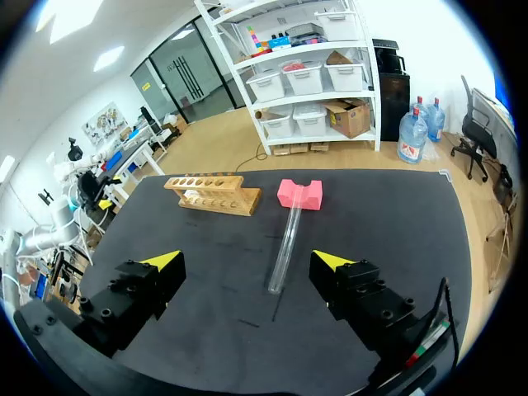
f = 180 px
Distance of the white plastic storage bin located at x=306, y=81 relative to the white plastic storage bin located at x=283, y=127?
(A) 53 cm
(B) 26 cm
A
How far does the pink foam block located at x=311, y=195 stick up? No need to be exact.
4 cm
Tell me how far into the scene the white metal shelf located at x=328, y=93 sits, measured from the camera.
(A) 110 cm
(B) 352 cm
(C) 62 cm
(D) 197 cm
A
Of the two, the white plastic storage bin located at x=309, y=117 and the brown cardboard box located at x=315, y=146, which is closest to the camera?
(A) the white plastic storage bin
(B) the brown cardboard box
A
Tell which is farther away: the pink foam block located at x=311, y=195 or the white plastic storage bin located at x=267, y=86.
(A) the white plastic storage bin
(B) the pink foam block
A
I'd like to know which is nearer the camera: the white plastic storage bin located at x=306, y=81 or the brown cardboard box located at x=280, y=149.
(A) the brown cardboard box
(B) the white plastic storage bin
B
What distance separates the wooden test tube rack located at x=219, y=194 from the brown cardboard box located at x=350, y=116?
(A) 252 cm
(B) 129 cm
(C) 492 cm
B
